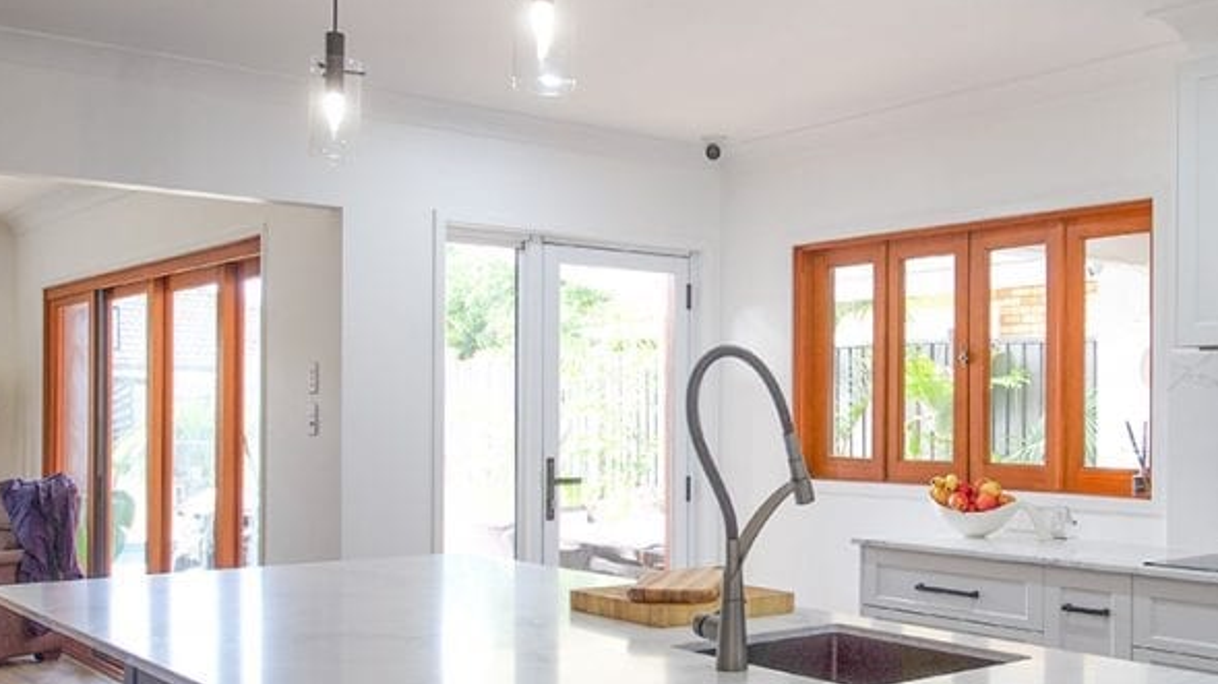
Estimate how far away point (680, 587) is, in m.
2.484
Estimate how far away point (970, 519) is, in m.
4.117
